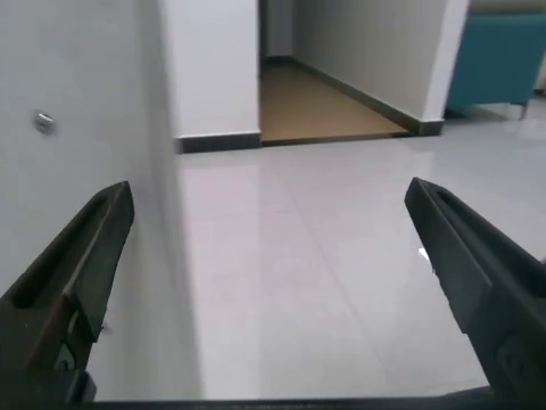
1. In this picture, how far from the camera is pixel (197, 175)?
approximately 1.54 m
2. Could you check which is nearer to the camera, pixel (245, 124) or pixel (220, 267)?
pixel (220, 267)
3. How far does the camera sit from pixel (355, 351)?
approximately 0.83 m
4. Given pixel (198, 34) and pixel (365, 288), return the one farther from the camera.
pixel (198, 34)
5. What's the z-distance of pixel (208, 49) from the camera?
approximately 1.60 m
6. Distance from pixel (245, 124) to pixel (208, 49)?
approximately 0.37 m
7. Pixel (355, 351) to pixel (220, 267), how far?
approximately 0.43 m
8. Estimate the real-world distance between pixel (197, 175) and pixel (365, 288).
approximately 0.84 m
